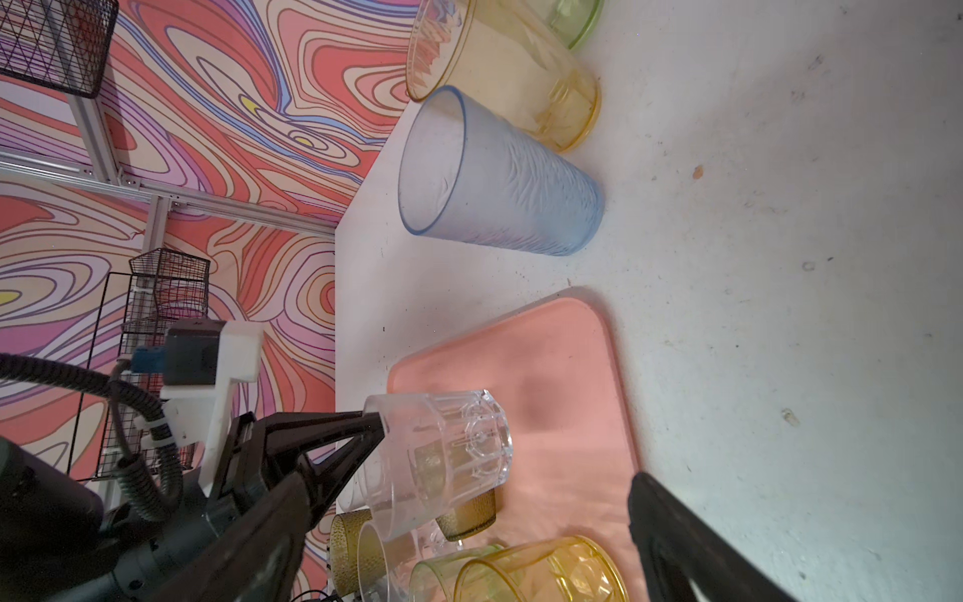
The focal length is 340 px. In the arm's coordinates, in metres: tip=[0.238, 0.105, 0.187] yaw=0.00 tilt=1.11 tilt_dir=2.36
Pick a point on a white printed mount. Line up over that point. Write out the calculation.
White printed mount: pixel (198, 404)
Spot straight below the gripper: (706, 432)
Gap right in the picture ≈ -0.171 m
Gap up in the picture ≈ 0.016 m
Picture right, in the arm's axes = (cos(yaw), sin(yaw)) = (cos(0.00), sin(0.00)) = (1.000, 0.000)
Picture up, in the arm's axes = (-sin(yaw), cos(yaw)) = (0.000, 1.000)
Move = gap right × picture right + gap up × picture up = -0.171 × (1.000, 0.000) + 0.016 × (0.000, 1.000) = (-0.171, 0.016) m
Goal = tip + move = (0.238, 0.105) + (-0.171, 0.016) = (0.067, 0.121) m
Length of the move = √((-0.171)² + 0.016²) = 0.172 m
Lined up before the move (within 0.02 m)? 0.172 ≥ 0.02, so no
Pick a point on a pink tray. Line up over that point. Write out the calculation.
Pink tray: pixel (539, 358)
Spot straight below the gripper: (706, 432)
Gap right in the picture ≈ -0.120 m
Gap up in the picture ≈ 0.045 m
Picture right, in the arm's axes = (cos(yaw), sin(yaw)) = (cos(0.00), sin(0.00)) = (1.000, 0.000)
Picture up, in the arm's axes = (-sin(yaw), cos(yaw)) = (0.000, 1.000)
Move = gap right × picture right + gap up × picture up = -0.120 × (1.000, 0.000) + 0.045 × (0.000, 1.000) = (-0.120, 0.045) m
Goal = tip + move = (0.238, 0.105) + (-0.120, 0.045) = (0.118, 0.150) m
Length of the move = √((-0.120)² + 0.045²) = 0.128 m
Lined up before the move (within 0.02 m)? 0.128 ≥ 0.02, so no
